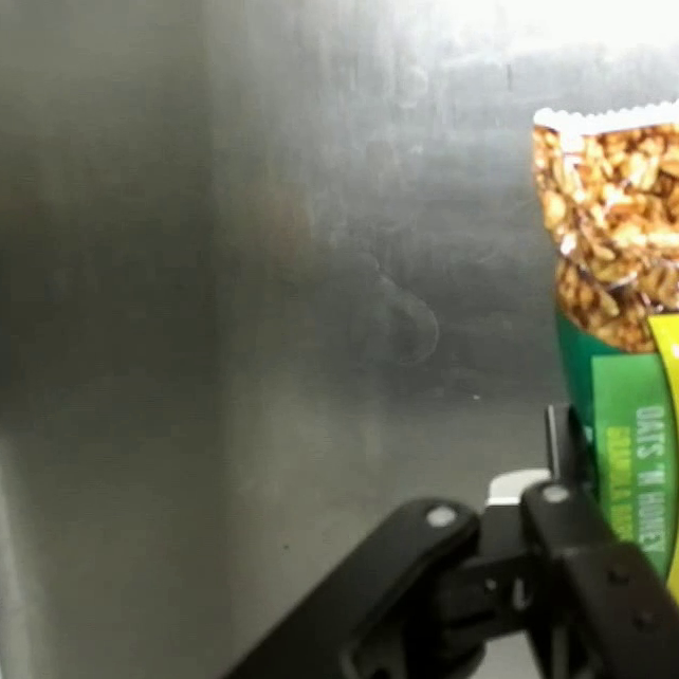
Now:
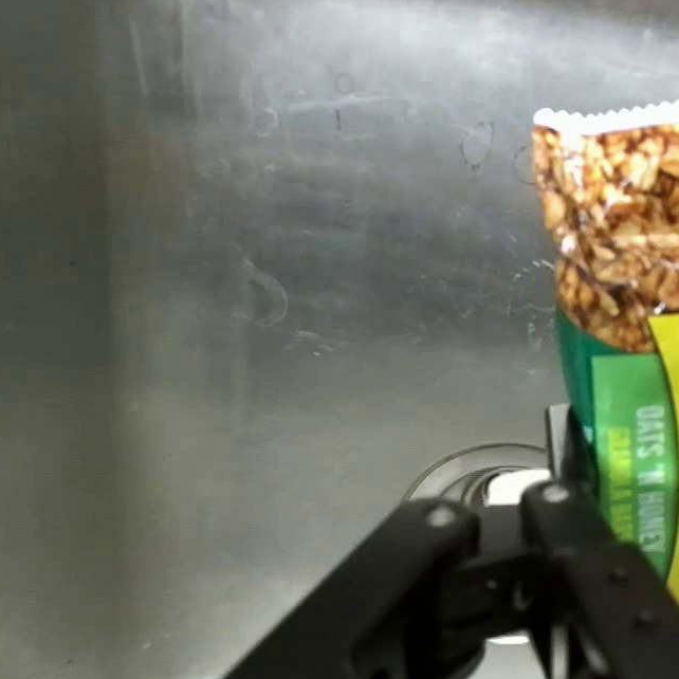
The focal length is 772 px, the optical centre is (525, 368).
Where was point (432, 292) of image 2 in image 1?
hidden
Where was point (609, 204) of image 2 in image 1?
moved
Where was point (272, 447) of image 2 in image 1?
hidden
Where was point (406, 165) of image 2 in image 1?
hidden
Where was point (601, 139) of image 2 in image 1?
moved
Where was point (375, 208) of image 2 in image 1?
hidden
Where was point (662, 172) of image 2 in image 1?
moved
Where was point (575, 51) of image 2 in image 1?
out of view
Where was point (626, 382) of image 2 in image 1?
moved
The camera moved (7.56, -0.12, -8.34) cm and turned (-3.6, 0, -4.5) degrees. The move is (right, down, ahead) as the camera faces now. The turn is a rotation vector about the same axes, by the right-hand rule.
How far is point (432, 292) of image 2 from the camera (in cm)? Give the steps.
Match in image 1: hidden, so can't triangulate
Estimated depth ≈ 33.0 cm
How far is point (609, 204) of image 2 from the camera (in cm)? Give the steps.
Match in image 1: it moved, so can't triangulate
Estimated depth ≈ 13.5 cm
